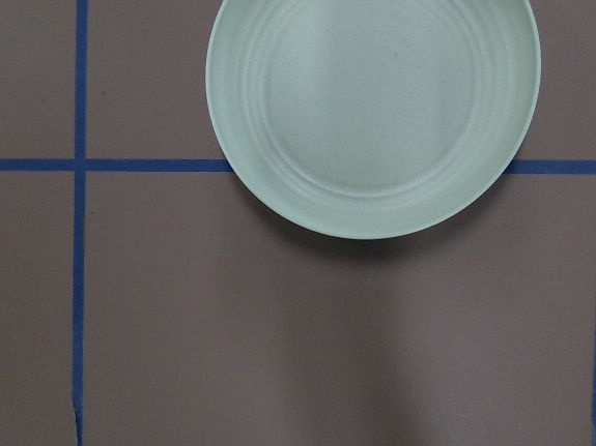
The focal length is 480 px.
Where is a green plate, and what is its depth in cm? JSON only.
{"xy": [367, 116], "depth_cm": 35.7}
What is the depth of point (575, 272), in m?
0.346
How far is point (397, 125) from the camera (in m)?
0.354
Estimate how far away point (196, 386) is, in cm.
38.9
